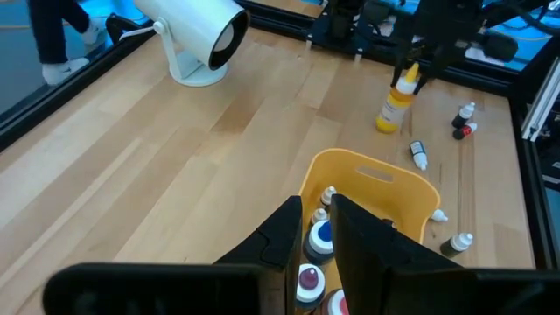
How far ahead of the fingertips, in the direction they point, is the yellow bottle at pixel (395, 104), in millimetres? About 328 mm along the axis.
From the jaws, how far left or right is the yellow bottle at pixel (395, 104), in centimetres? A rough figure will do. For the yellow bottle at pixel (395, 104): 16 cm right.
